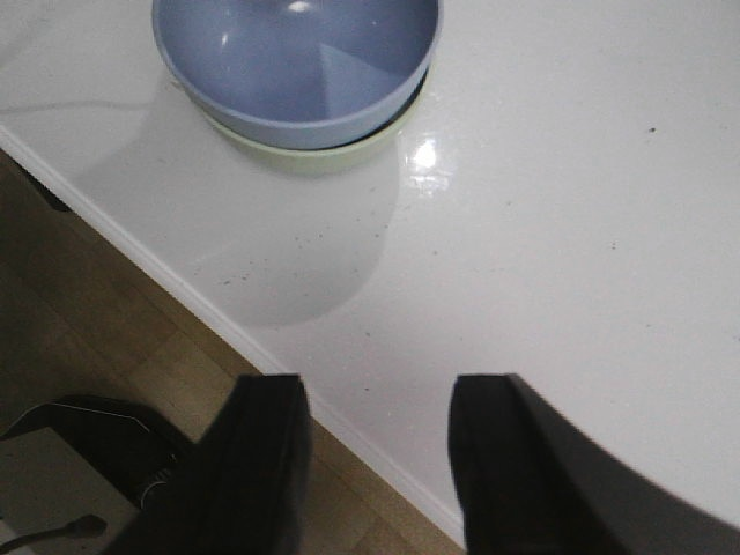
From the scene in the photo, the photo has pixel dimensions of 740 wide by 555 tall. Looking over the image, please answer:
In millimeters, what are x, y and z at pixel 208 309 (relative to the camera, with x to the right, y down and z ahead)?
(-85, 24, 306)

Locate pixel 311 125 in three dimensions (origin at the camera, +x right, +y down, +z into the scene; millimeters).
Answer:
(-25, -63, 258)

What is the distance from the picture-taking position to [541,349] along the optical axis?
0.310 meters

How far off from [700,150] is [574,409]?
19.4 cm

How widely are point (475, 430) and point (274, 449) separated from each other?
0.031 m

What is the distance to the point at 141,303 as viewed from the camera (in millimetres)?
1120

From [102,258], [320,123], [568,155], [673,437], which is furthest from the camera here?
[102,258]

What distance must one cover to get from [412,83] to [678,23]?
0.832 feet

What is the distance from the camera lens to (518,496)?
7.8cm

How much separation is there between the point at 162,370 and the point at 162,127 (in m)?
0.824

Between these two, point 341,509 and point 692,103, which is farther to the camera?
point 341,509

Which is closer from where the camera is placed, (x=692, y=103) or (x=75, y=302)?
(x=692, y=103)

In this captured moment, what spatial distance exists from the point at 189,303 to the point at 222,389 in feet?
2.654

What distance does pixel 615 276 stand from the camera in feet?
1.082

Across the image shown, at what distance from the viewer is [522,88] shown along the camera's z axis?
37.6 centimetres

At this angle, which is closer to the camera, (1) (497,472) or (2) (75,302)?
(1) (497,472)

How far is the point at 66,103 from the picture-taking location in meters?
0.346

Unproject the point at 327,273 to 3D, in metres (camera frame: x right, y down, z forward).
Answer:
(-0.021, 0.005, 0.318)

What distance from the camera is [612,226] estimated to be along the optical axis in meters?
0.342

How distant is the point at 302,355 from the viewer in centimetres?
30.0

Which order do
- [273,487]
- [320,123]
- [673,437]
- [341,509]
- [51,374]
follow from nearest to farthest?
[273,487] < [320,123] < [673,437] < [341,509] < [51,374]

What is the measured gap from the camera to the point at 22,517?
63.9 cm

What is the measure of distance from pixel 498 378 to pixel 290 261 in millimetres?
229
